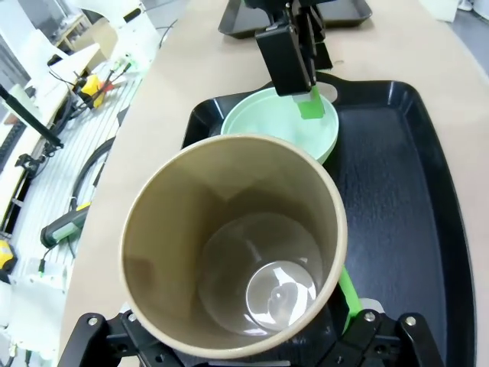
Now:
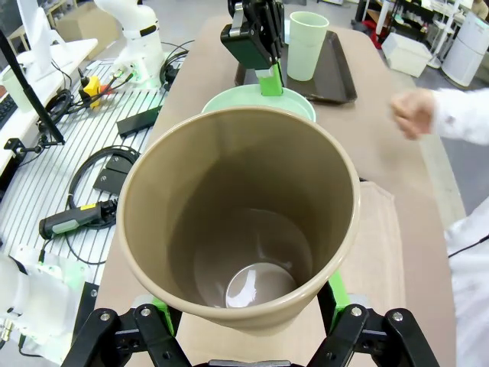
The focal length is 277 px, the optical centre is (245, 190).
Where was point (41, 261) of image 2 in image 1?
[41, 271]
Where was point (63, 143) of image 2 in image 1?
[61, 146]
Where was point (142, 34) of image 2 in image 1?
[127, 20]
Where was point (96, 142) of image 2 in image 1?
[99, 139]
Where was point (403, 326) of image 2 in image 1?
on the gripper
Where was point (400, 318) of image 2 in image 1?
on the gripper
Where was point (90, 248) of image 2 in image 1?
hidden
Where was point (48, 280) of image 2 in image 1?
[42, 290]
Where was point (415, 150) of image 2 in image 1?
[464, 63]
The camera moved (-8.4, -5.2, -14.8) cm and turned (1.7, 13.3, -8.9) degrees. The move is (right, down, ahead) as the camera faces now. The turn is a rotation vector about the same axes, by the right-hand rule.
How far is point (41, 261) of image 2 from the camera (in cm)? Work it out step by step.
In image 1: (41, 271)
Lens distortion: too large to triangulate
Estimated depth ≈ 47.3 cm
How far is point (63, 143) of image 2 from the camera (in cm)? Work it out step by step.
In image 1: (61, 146)
Lens distortion: too large to triangulate
Estimated depth ≈ 62.0 cm
